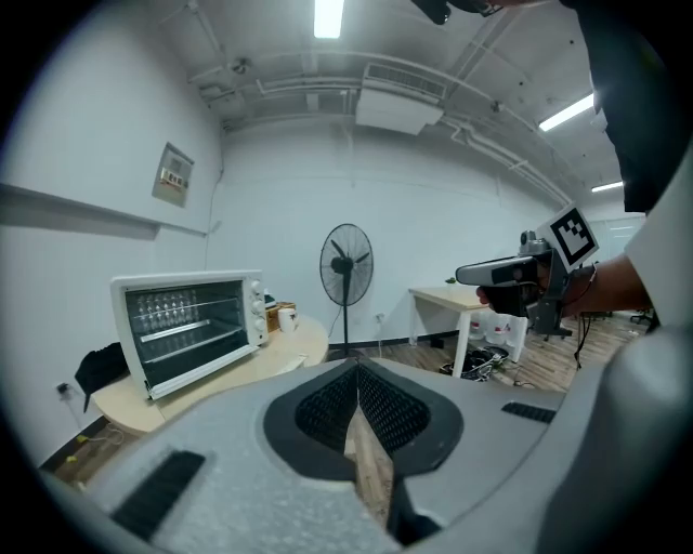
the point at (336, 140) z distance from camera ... 5.8 feet
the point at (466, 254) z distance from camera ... 6.7 feet
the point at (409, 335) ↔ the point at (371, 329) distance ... 1.8 feet
